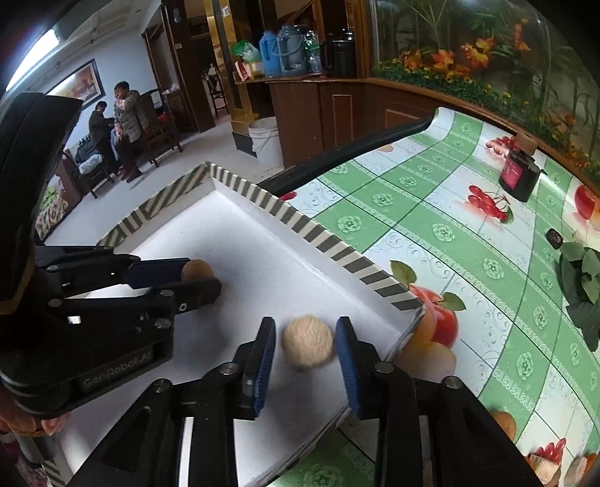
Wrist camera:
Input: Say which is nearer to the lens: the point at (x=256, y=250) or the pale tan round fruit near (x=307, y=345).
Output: pale tan round fruit near (x=307, y=345)
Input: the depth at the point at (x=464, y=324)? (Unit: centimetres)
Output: 13.0
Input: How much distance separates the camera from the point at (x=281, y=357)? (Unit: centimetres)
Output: 12.8
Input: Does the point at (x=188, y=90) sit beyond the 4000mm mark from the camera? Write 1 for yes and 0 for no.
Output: 0
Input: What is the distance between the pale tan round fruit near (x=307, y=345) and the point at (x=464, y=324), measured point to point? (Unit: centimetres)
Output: 11.2
